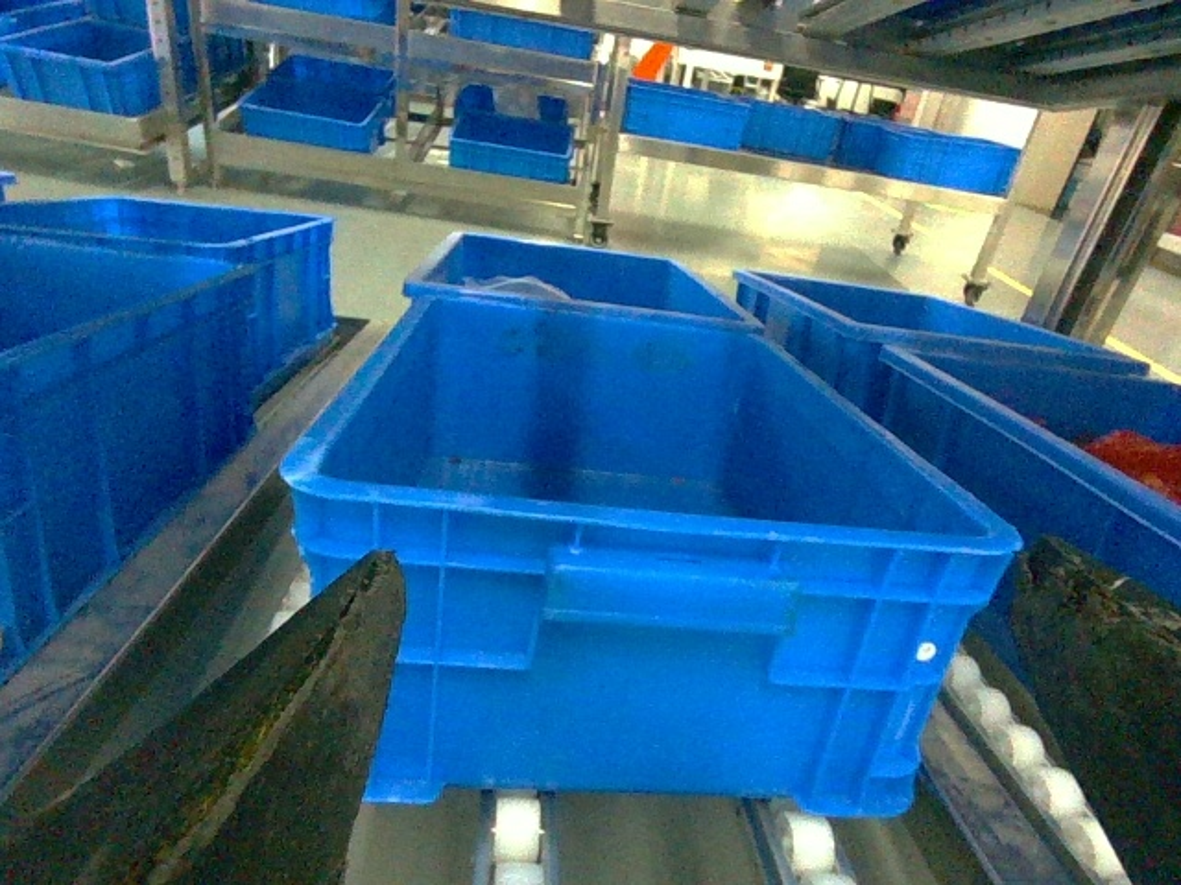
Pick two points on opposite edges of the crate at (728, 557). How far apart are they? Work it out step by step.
Actual size ≈ 29.8 cm
Edges: (301, 545), (1004, 566)
Size in the image = √((1004 - 301)² + (566 - 545)²) = 703 px
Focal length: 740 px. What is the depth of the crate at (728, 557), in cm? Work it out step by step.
Distance from the camera = focal length · actual size / size in the image = 740 · 29.8 / 703 = 31.4 cm
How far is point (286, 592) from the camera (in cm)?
53.0
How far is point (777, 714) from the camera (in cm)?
34.3
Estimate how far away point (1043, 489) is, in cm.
50.7
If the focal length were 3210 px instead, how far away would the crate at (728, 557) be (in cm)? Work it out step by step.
Distance from the camera = focal length · actual size / size in the image = 3210 · 29.8 / 703 = 136.1 cm
